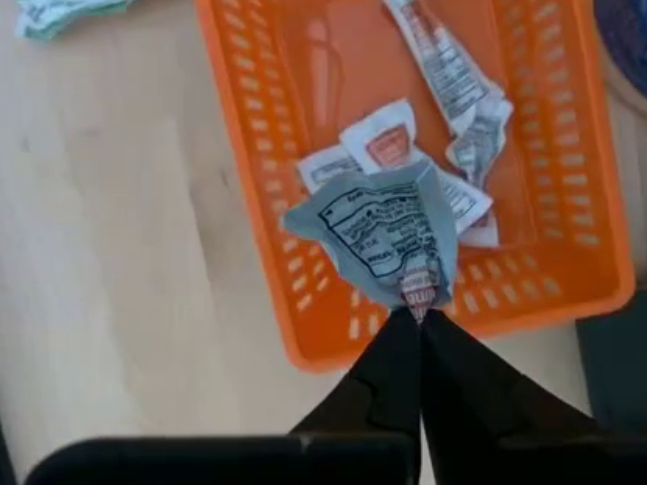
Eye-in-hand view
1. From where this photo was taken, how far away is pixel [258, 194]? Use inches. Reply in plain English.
Seen from the camera, pixel [258, 194] lies at a depth of 6.3 in.
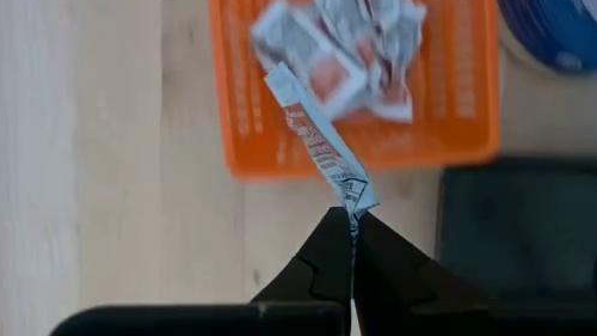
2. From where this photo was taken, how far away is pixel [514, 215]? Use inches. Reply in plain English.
Seen from the camera, pixel [514, 215] lies at a depth of 8.4 in.
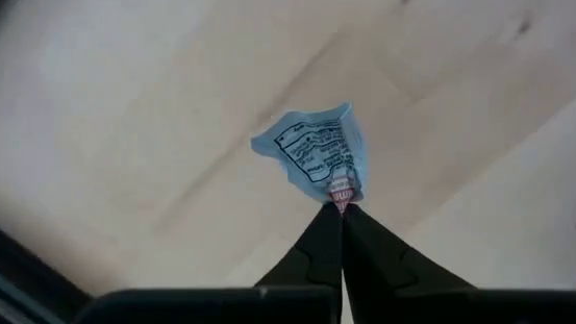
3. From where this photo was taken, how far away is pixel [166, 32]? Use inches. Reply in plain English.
Seen from the camera, pixel [166, 32] lies at a depth of 5.9 in.
